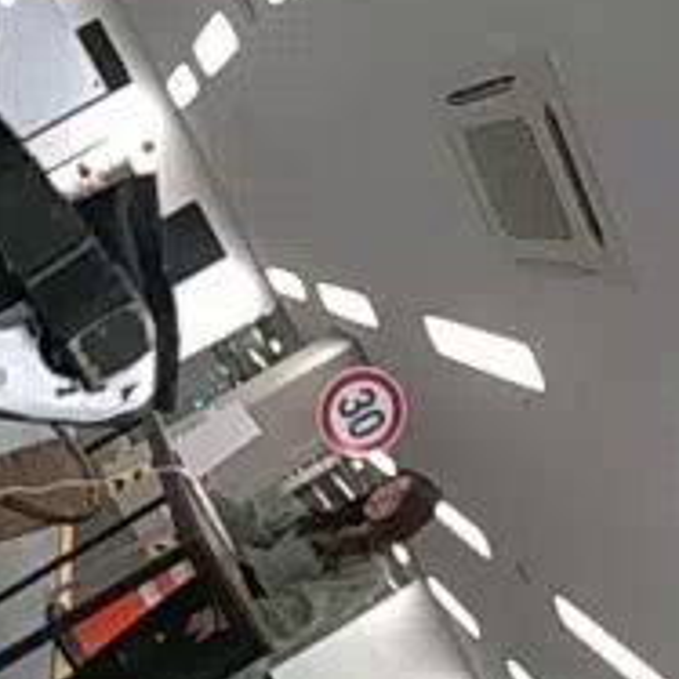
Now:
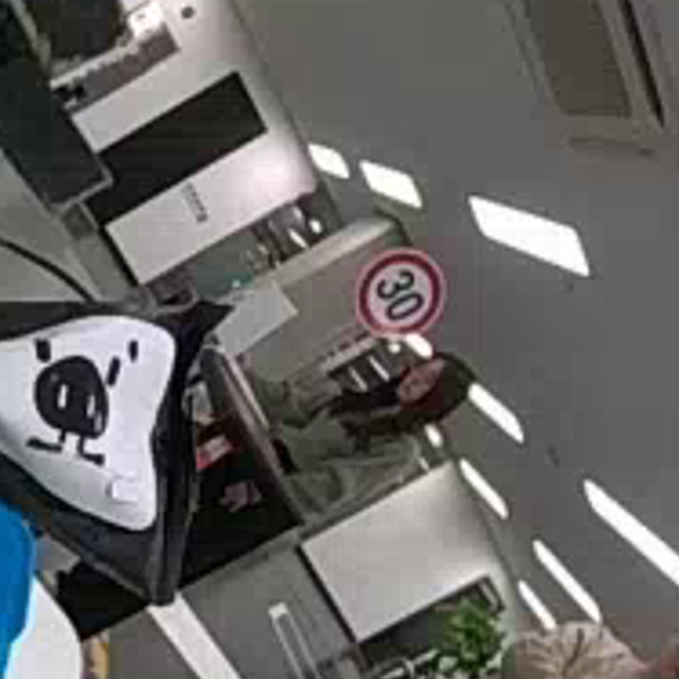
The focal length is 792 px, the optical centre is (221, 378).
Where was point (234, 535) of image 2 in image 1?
[200, 667]
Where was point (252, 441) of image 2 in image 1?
[218, 565]
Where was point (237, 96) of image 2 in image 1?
[197, 224]
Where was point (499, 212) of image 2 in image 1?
[453, 330]
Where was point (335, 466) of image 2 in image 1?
[304, 589]
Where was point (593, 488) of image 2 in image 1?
[564, 604]
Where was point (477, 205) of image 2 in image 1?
[432, 323]
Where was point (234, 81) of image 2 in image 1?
[193, 210]
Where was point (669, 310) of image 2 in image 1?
[625, 423]
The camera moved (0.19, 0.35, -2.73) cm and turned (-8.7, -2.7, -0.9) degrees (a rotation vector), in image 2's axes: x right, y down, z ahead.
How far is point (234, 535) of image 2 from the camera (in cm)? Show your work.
Same point in image 1: (200, 667)
Lens distortion: small
With the camera's turn undone = (200, 667) rotated by (8.7, 2.7, 0.9) degrees = (234, 537)
Disparity in y = 537 - 535 = 2 px, too small to triangulate
Depth: about 203.6 cm
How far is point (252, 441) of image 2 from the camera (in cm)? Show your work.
Same point in image 1: (218, 565)
Lens distortion: small
With the camera's turn undone = (218, 565) rotated by (8.7, 2.7, 0.9) degrees = (253, 442)
Disparity in x = 253 - 252 = 1 px, too small to triangulate
Depth: about 182.6 cm
